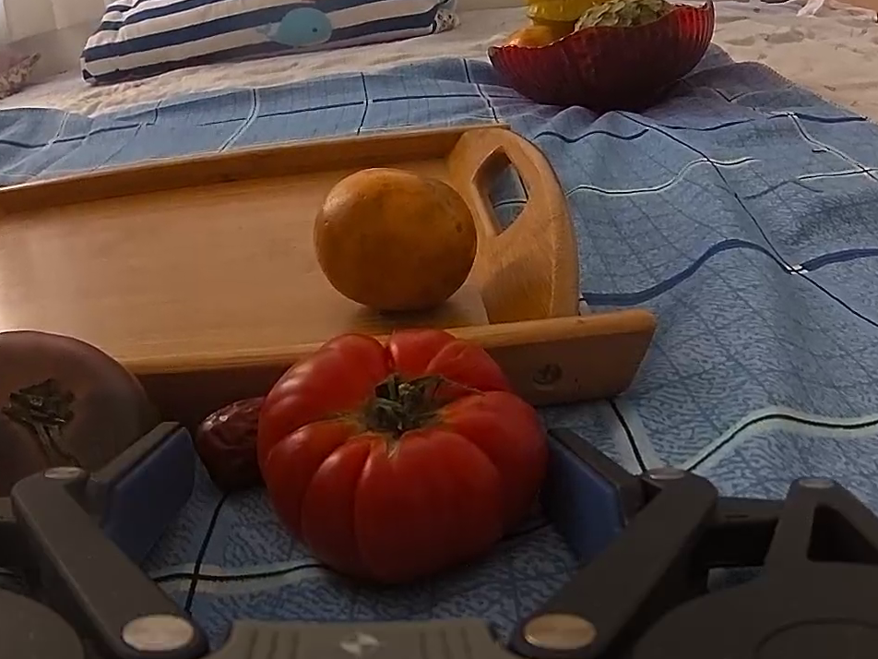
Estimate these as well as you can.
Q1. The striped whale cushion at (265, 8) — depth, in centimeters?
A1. 115.0 centimeters.

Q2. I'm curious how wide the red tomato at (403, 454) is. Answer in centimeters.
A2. 5.3 centimeters.

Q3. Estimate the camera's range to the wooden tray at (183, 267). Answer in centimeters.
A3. 30.4 centimeters.

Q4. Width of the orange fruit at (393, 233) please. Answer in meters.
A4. 0.053 meters.

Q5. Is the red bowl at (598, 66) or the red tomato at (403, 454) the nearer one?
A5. The red tomato.

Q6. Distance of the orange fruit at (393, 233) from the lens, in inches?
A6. 8.4 inches.

